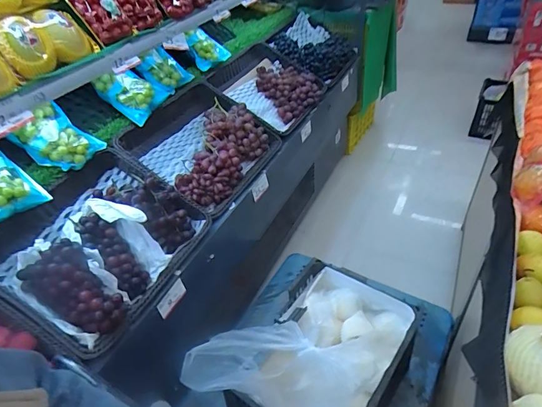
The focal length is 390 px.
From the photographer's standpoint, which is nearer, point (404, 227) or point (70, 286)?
point (70, 286)

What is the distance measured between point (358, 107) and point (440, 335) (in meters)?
1.63

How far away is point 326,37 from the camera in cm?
230.4

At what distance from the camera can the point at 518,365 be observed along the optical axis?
571 millimetres

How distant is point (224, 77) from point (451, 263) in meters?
1.29

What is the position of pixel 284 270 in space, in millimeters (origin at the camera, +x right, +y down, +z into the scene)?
(56, 280, 1623)

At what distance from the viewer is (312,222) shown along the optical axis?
2.12 meters

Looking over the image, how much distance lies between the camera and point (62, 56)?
1004 millimetres

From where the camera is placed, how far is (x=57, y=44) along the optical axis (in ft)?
3.14

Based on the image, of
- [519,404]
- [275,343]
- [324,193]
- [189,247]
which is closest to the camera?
[519,404]

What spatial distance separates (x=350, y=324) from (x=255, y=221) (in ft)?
1.89

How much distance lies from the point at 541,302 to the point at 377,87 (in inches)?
91.01

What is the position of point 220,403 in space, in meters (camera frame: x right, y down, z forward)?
(-0.157, 0.617, 1.193)

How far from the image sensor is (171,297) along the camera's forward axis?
3.277 ft

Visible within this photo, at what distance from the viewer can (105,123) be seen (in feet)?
4.09

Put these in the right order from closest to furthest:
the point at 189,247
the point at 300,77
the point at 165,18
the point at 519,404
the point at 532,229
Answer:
the point at 519,404
the point at 532,229
the point at 189,247
the point at 165,18
the point at 300,77

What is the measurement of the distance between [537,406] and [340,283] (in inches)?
27.57

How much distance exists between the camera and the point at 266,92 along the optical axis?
5.710 ft

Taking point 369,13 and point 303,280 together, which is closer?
point 303,280

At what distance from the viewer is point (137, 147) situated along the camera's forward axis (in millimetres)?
1280

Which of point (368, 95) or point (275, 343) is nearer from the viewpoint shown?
point (275, 343)

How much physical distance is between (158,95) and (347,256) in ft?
3.78

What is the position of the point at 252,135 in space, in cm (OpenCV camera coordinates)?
(-7.0, -25.0, 141.9)
